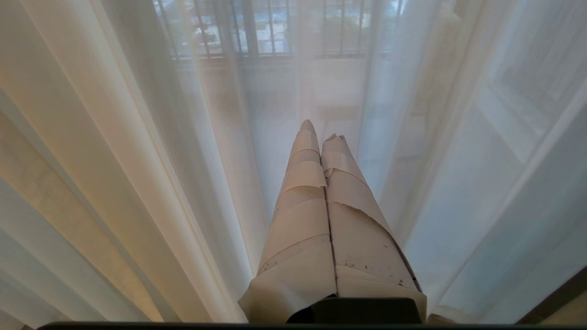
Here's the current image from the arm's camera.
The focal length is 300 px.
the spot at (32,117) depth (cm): 46
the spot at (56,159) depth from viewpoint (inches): 20
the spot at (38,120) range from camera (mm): 466
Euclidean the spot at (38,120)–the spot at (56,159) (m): 0.08
